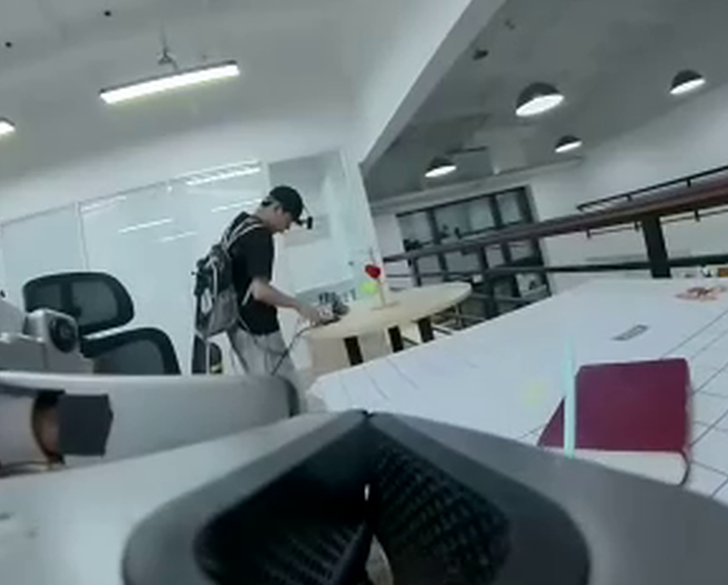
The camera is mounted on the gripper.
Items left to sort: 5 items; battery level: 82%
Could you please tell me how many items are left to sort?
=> 5 items
Find the distance between the book at x=633, y=407 and the camera. Use m. Reply in plain English.
=> That's 0.39 m.
For the point at x=280, y=21 and the point at x=522, y=354, whose distance to the camera is larger? Reply in plain English.
=> The point at x=280, y=21, I'd say.
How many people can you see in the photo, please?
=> There is one person in view.
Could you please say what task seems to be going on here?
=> Handling something at a round table
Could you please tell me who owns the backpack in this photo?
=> I'm sorry, but the photo can't show who owns the backpack.
